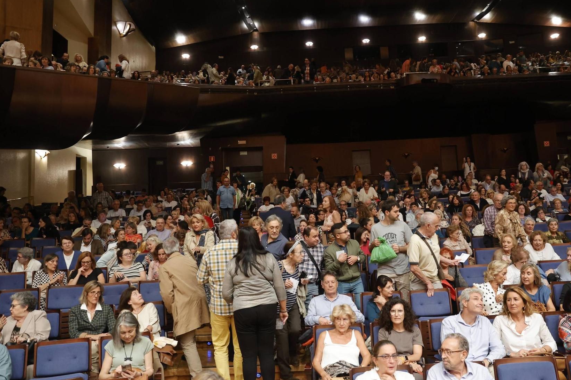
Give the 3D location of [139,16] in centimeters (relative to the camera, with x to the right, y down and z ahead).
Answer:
(-473, -565, 1639)

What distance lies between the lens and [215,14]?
54.3 ft

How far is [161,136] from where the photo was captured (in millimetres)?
16251

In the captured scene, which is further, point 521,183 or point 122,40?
point 122,40

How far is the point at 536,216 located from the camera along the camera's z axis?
7.73m

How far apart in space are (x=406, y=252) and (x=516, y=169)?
12953mm

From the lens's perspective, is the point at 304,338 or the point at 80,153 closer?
the point at 304,338

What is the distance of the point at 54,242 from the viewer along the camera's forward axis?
818 cm

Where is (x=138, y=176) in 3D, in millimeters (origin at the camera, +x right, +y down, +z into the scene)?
(-5444, -516, 18769)

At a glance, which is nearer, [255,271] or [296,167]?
[255,271]

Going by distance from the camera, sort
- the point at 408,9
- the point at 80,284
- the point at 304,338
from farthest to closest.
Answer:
1. the point at 408,9
2. the point at 80,284
3. the point at 304,338

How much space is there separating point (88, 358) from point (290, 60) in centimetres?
1559

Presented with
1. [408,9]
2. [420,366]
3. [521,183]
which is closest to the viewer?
[420,366]

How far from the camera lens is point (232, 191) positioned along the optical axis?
9802mm

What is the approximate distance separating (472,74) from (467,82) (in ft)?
1.19

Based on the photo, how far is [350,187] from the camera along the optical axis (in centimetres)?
1123

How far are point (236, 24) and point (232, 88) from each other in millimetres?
4504

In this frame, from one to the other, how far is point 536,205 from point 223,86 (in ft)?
29.3

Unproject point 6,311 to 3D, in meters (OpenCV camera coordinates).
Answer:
(-2.79, 1.22, 5.15)

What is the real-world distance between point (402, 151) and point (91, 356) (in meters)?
13.9

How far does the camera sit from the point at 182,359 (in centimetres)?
491

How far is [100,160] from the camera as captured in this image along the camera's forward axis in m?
18.5

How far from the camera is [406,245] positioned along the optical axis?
4.94m
